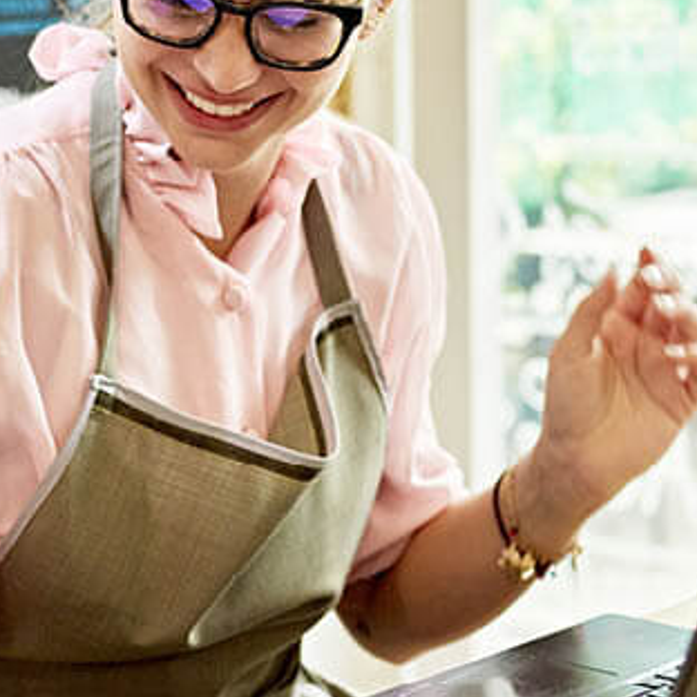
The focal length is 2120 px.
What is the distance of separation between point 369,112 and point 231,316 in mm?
1485

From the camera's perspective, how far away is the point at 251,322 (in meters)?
1.66

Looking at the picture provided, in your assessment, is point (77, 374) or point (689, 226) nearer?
point (77, 374)

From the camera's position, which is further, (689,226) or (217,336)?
(689,226)

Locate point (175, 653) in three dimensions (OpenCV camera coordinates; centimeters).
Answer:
(-13, 23, 162)

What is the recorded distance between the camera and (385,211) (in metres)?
1.82

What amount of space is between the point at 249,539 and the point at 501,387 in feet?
5.41

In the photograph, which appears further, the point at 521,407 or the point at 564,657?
the point at 521,407

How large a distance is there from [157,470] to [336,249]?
0.31m

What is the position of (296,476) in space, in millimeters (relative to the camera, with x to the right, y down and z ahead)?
(-39, 96, 1577)

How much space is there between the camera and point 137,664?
1.62m

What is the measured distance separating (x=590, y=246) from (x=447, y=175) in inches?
9.6

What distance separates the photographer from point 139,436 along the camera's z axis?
1523 mm

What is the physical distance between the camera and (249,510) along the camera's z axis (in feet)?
5.13

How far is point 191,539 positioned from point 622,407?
1.17ft

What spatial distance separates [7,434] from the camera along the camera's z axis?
1.51 m

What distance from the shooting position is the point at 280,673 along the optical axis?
69.5 inches

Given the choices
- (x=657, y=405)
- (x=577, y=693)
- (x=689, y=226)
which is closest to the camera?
(x=577, y=693)

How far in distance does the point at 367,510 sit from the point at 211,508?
24 centimetres

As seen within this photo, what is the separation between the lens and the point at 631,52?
3086 millimetres

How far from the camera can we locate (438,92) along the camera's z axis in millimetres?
3091

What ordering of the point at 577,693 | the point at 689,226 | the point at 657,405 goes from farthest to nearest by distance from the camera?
1. the point at 689,226
2. the point at 657,405
3. the point at 577,693

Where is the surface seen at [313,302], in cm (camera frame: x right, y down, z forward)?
(-3, -4, 174)
